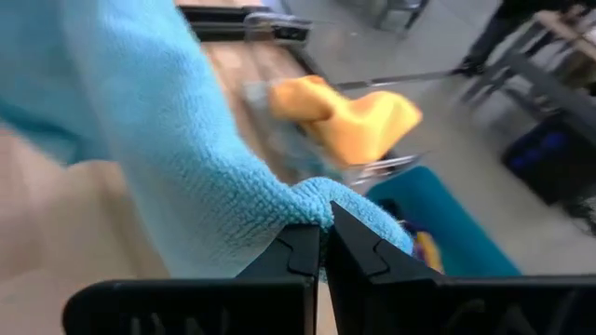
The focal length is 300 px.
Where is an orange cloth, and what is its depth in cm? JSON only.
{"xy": [358, 126], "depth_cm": 31.3}
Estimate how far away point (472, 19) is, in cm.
436.3
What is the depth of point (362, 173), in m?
0.326
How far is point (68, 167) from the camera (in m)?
0.291
